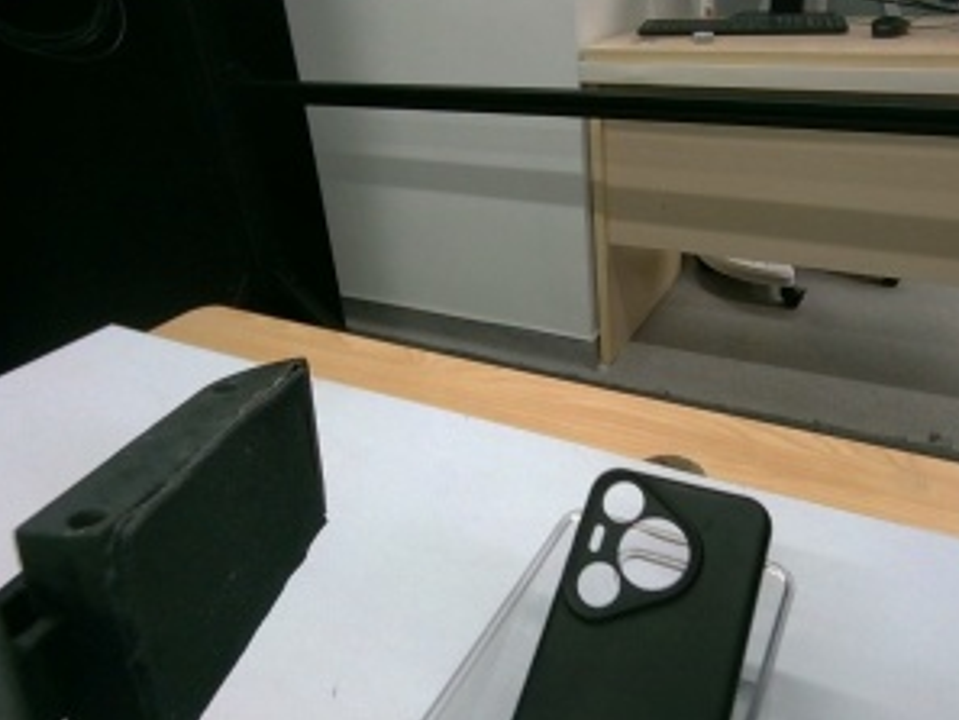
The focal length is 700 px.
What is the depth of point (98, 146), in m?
1.340
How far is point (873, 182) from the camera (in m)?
1.297
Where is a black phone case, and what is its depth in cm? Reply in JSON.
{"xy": [637, 663], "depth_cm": 25.9}
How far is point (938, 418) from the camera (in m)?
1.506
